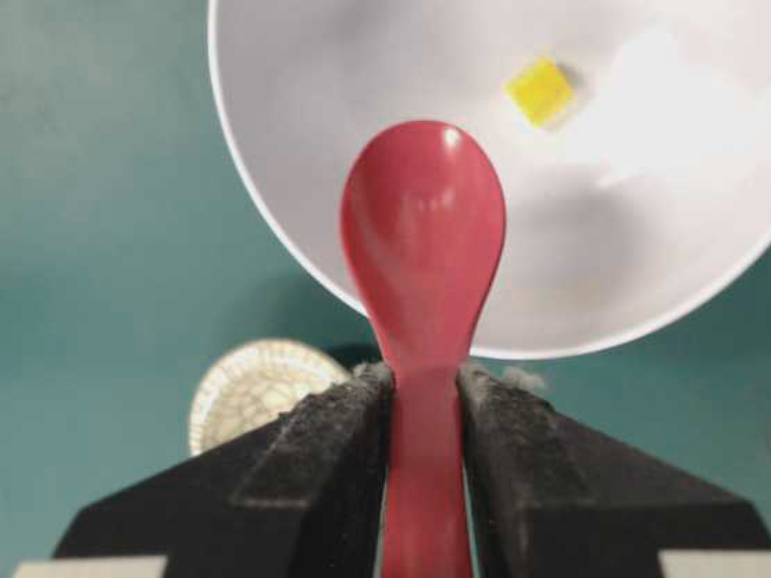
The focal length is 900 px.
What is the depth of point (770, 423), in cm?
28.9
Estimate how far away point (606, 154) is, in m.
0.275
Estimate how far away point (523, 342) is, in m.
0.239
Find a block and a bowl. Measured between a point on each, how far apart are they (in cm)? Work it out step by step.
Block: at (539, 89), depth ≈ 26.8 cm
Bowl: at (693, 207), depth ≈ 25.3 cm
Offset in the image plane ≈ 5.6 cm
Depth offset = 26.8 - 25.3 = 1.5 cm
Distance = √(offset in the image plane² + depth offset²) = √(5.6² + 1.5²) = 5.8 cm
